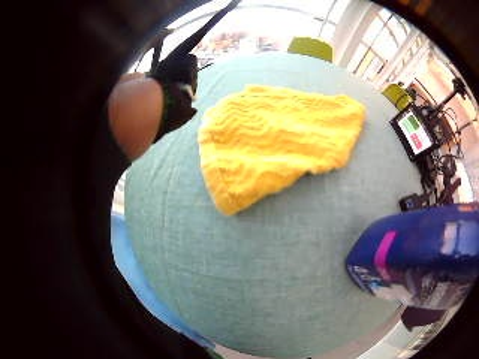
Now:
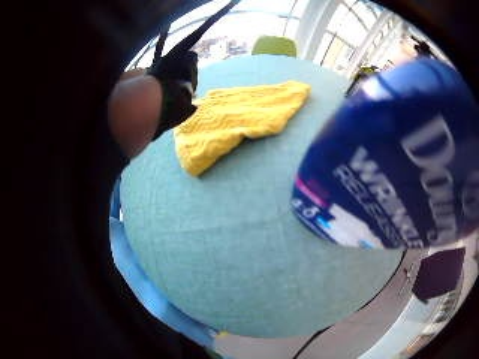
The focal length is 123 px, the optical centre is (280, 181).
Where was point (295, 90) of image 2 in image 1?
[353, 110]
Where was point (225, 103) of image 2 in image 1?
[273, 109]
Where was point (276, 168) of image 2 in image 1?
[335, 215]
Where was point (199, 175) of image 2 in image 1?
[237, 213]
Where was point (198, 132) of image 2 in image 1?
[237, 147]
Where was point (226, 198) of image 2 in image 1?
[275, 248]
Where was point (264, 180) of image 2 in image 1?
[321, 230]
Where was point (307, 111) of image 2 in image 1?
[363, 139]
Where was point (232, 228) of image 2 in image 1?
[278, 281]
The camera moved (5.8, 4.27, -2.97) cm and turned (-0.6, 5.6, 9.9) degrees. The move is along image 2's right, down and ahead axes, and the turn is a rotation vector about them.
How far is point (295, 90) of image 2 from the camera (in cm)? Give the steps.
Same point in image 1: (353, 110)
Lens distortion: too large to triangulate
Estimated depth: about 21.4 cm
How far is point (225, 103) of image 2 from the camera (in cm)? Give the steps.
Same point in image 1: (273, 109)
Lens distortion: too large to triangulate
Estimated depth: about 17.5 cm
